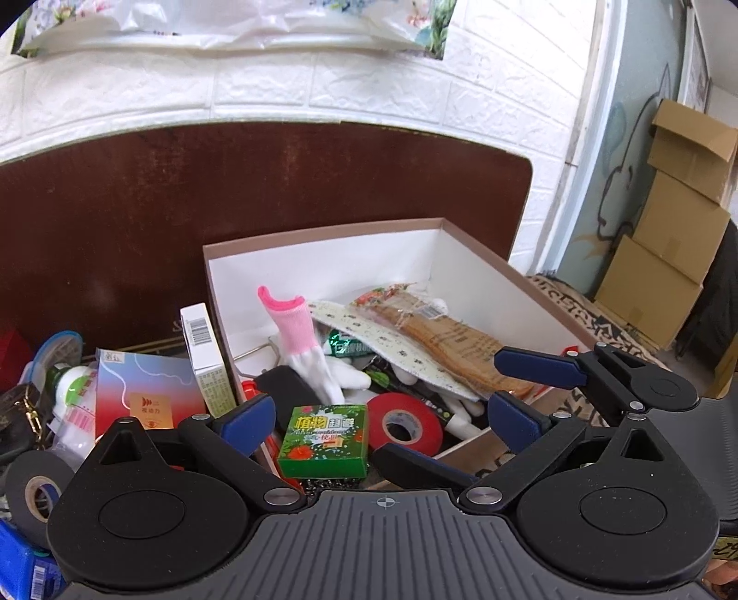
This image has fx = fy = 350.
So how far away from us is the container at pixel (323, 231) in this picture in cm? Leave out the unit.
36
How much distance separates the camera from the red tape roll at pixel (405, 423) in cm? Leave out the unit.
30
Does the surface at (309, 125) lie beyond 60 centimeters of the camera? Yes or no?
No
